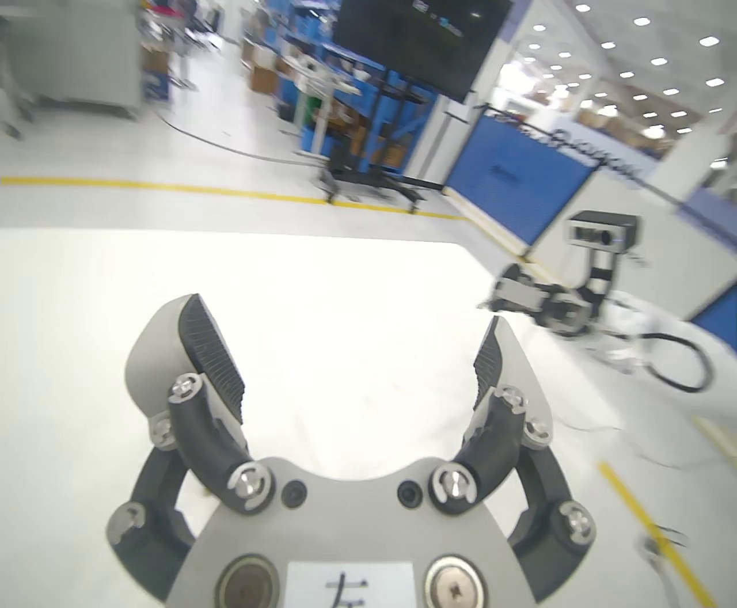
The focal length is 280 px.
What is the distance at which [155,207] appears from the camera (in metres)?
1.660

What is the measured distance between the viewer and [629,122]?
14.249ft

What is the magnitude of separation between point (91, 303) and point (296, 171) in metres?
2.819

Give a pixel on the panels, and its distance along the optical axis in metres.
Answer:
[519, 177], 2.759 metres

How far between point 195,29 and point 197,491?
306.10 inches

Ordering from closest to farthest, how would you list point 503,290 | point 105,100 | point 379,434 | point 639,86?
point 503,290 < point 379,434 < point 105,100 < point 639,86

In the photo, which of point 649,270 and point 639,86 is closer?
point 649,270

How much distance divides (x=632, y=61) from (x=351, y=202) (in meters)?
5.466

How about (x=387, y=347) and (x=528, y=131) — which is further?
(x=528, y=131)

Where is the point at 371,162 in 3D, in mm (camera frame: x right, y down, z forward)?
(169, -1684, 3216)

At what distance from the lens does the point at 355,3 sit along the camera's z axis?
1679mm

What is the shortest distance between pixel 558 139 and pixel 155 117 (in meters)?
3.926

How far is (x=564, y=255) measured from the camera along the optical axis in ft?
8.470

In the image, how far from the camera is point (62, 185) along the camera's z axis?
152.2 centimetres

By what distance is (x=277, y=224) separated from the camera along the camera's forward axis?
198.0 centimetres

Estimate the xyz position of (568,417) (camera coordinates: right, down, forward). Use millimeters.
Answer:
(389, 208, 488)

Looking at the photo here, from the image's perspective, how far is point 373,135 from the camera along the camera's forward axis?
9.772ft

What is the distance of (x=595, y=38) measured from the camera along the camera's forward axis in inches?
153.75
